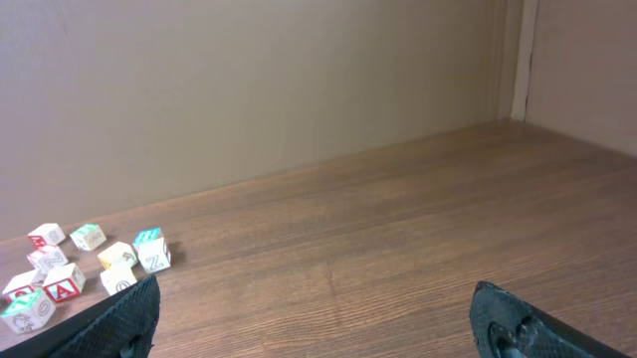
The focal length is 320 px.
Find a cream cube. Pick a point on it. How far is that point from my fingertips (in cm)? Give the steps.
Where the fingertips would meet: pixel (314, 296), depth ~ 9.5 cm
Cream cube: pixel (87, 237), depth ~ 49.0 cm
Ahead = object depth - fingertip depth = 49.0 - 9.5 = 39.5 cm
Right of the fingertips ~ -35.0 cm
Down from the fingertips ~ 5.6 cm
Straight-line distance = sqrt(ahead**2 + right**2 + down**2) = sqrt(39.5**2 + (-35.0)**2 + 5.6**2) = 53.1 cm
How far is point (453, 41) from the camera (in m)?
0.623
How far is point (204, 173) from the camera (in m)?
0.612
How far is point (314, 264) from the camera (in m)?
0.382
